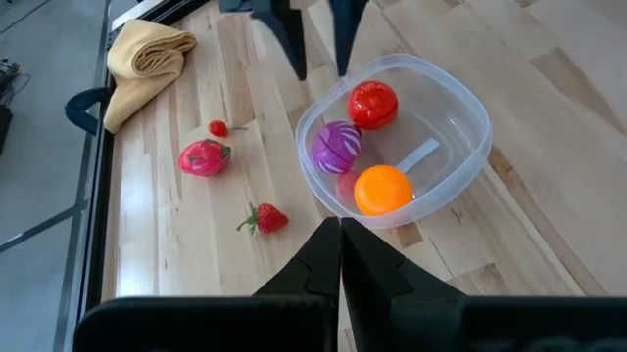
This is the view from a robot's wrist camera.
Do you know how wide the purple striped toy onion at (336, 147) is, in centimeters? ~4.7 cm
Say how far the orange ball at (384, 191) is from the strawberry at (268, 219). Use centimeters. ~13.3 cm
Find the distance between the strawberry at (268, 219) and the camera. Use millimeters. ~342 mm
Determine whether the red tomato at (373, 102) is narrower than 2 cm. Nope
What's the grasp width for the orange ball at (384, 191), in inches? ~2.0 in
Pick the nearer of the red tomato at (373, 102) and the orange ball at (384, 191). The orange ball
